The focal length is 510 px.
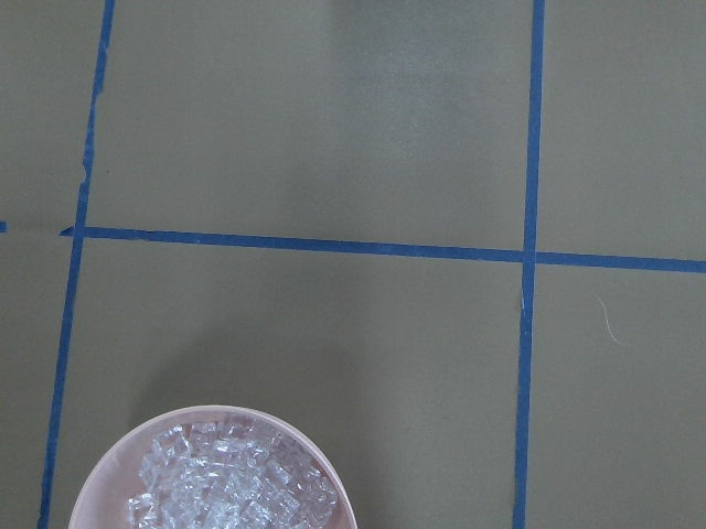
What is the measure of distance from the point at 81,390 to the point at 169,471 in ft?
0.428

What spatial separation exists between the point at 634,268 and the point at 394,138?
0.767 feet

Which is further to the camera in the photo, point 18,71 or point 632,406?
point 18,71

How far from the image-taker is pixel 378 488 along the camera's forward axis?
0.428 metres

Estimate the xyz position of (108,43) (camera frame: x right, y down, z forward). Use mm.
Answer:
(-235, -210, 487)

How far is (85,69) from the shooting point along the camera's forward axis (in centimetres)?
48.6

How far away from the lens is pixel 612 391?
0.422 m

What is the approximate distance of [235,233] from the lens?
1.506 feet

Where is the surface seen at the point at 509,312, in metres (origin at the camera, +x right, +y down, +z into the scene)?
(0.132, 0.042, 0.435)

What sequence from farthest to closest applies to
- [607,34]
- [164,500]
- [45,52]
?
[45,52]
[607,34]
[164,500]

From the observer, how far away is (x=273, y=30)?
1.562 ft

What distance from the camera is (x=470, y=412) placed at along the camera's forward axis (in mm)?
429

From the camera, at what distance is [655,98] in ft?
1.455

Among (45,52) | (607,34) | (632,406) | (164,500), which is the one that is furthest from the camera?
(45,52)

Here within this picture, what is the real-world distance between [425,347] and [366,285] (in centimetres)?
7.3

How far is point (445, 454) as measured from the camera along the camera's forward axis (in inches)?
16.80

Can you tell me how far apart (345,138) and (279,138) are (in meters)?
0.061

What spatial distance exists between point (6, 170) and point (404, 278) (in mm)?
389

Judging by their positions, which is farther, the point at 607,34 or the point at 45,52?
the point at 45,52

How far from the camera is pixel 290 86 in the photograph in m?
0.469

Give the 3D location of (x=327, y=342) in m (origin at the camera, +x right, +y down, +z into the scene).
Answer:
(-0.024, 0.069, 0.443)

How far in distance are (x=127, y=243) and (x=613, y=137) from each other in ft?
1.453

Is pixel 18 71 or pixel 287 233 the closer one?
pixel 287 233
